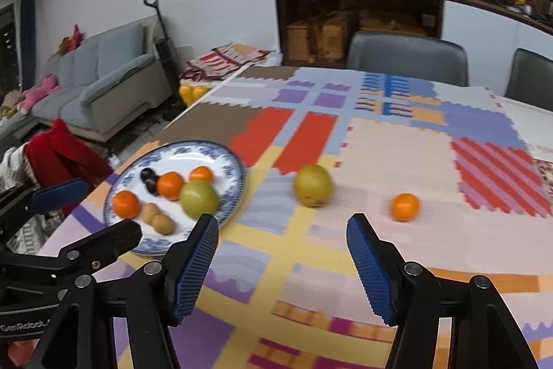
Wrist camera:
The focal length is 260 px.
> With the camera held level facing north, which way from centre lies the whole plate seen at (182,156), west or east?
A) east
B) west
B)
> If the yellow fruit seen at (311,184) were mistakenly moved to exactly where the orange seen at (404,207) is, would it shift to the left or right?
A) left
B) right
B)
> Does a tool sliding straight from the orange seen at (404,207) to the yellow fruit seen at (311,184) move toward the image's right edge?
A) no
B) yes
A)
